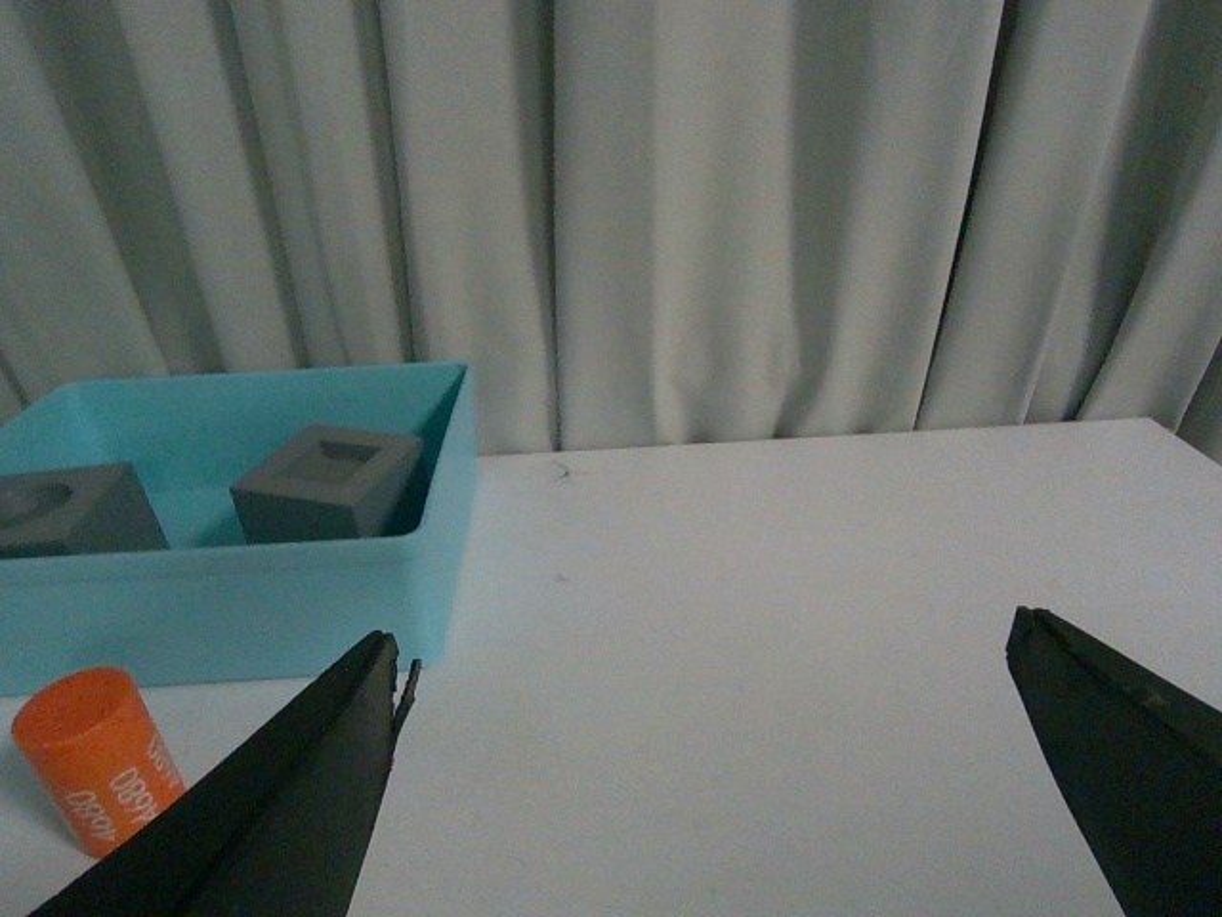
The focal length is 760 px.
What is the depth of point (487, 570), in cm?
54.8
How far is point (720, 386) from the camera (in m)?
0.671
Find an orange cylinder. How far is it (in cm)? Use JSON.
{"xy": [86, 734], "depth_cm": 32.6}
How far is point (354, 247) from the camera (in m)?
0.562
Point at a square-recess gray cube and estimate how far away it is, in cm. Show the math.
Pixel: (337, 482)
Opposite edges: (237, 483), (409, 483)
Size in pixels = 409 − 237 = 172 px
True size ≈ 10.7 cm
Distance = focal length × true size / size in pixels = 760 × 10.7 / 172 = 47.3 cm
